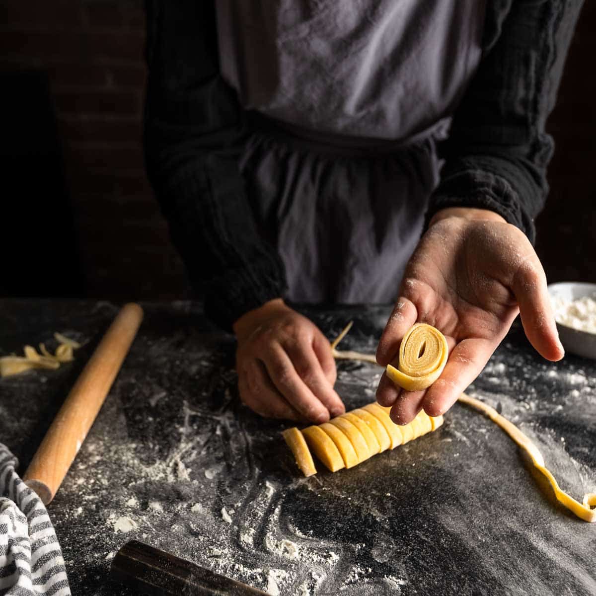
<question>Please estimate how far the wooden rolling pin seen at 81,405 lies from the surface at 304,445.
1: 56cm
2: 12cm
3: 26cm</question>
<answer>3</answer>
<question>What is the depth value of the surface at 431,443?
1: 106cm
2: 69cm
3: 44cm</question>
<answer>1</answer>
<question>What's the camera's distance to the wooden rolling pin seen at 81,405?
1: 18cm
2: 59cm
3: 108cm
4: 32cm</question>
<answer>3</answer>
<question>Is the surface at 304,445 less than 60cm out from the lens?
1: No
2: Yes</question>
<answer>1</answer>
<question>What's the z-distance of the surface at 90,412 from the camera?
1: 223cm
2: 108cm</question>
<answer>2</answer>
<question>What's the depth to the surface at 268,275?
1: 72cm
2: 120cm
3: 43cm
4: 201cm</question>
<answer>2</answer>
